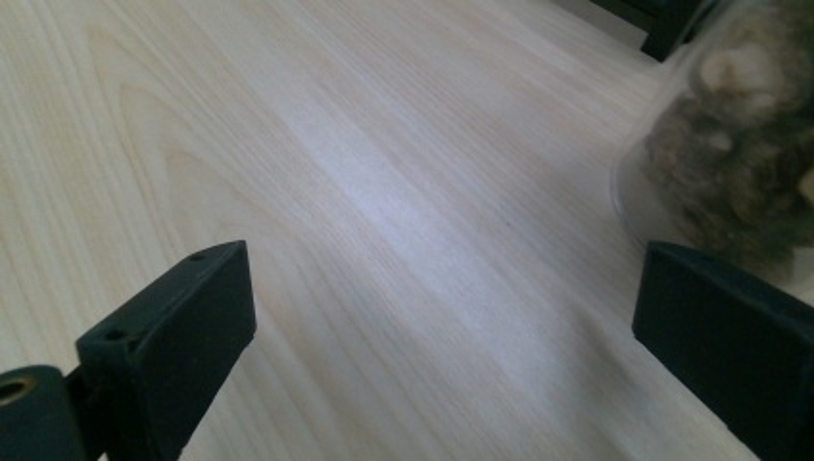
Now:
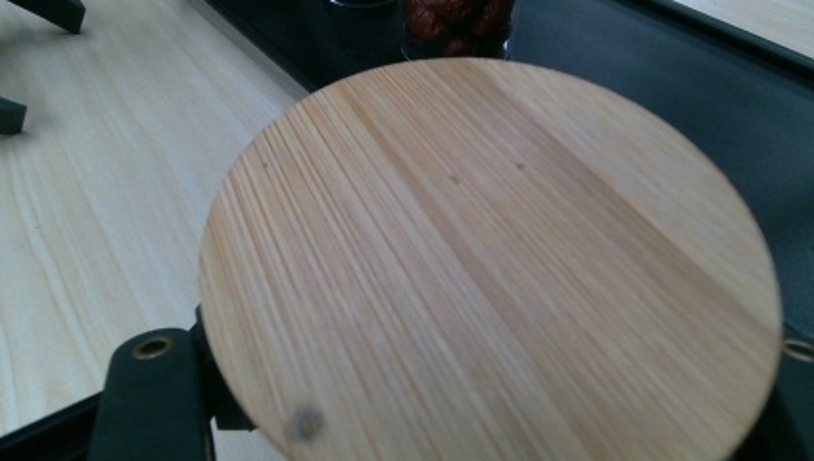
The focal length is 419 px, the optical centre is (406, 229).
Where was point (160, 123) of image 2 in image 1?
out of view
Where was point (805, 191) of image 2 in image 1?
out of view
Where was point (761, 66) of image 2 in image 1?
out of view
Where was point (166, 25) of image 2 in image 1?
out of view
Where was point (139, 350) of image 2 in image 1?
on the gripper
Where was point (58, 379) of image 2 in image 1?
[96, 25]
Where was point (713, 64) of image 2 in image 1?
out of view
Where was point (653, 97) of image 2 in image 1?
out of view
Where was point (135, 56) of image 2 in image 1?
out of view
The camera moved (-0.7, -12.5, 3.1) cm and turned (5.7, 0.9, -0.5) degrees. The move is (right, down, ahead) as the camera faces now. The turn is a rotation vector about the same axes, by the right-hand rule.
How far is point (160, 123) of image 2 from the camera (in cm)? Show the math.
Match in image 1: out of view, so can't triangulate
Depth ≈ 22.9 cm
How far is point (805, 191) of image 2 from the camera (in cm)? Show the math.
Match in image 1: out of view, so can't triangulate
Depth ≈ 18.1 cm
